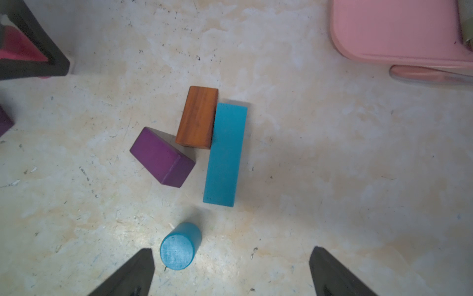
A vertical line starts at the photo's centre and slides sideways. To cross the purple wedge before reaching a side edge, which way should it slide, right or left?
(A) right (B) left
(B)
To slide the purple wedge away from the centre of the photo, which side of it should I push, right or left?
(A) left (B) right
(B)
